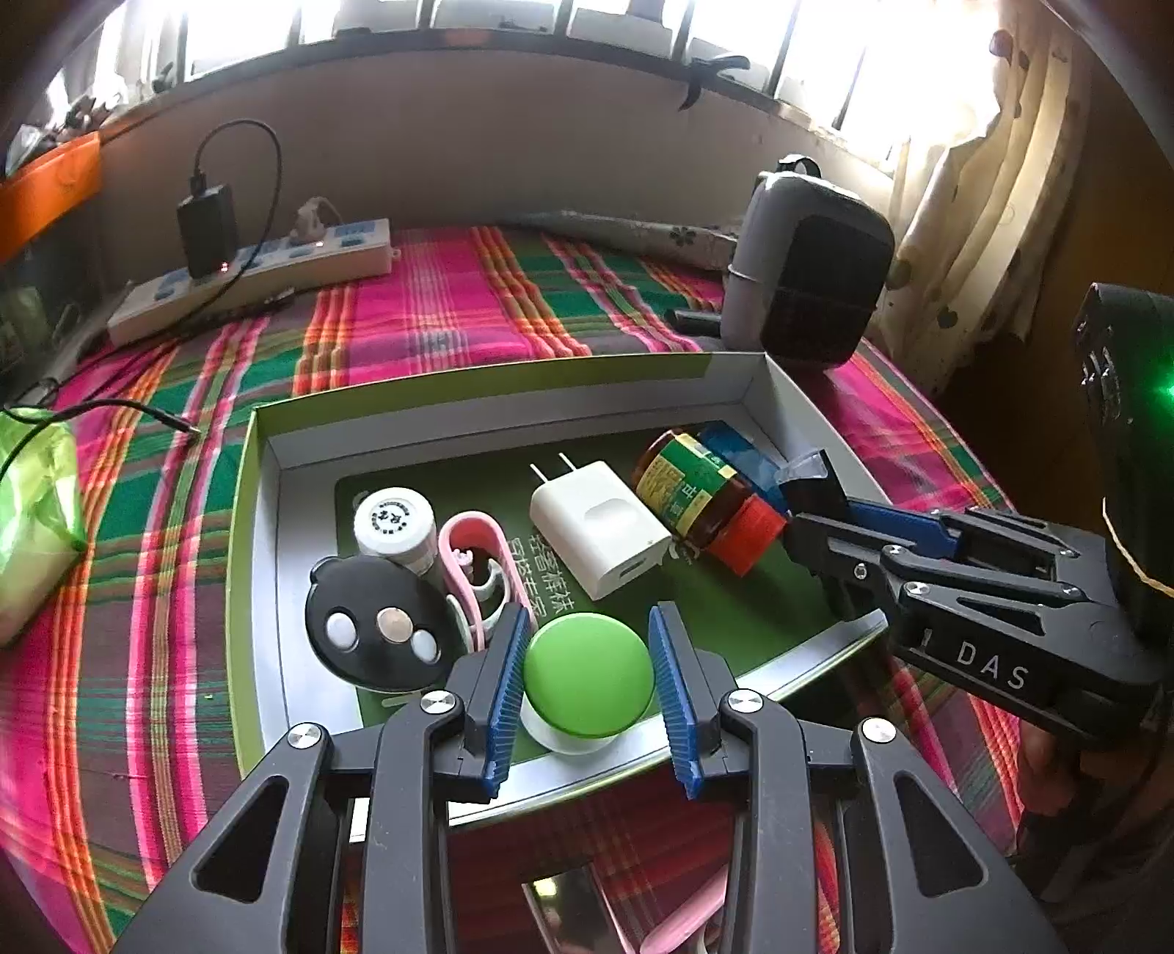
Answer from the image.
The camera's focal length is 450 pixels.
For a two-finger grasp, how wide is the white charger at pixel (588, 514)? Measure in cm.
~3.4 centimeters.

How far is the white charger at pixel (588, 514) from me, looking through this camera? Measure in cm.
~14.9 centimeters.

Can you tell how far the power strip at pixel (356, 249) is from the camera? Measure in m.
~0.260 meters.

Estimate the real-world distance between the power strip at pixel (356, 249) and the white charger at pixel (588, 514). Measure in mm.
~272 millimeters.

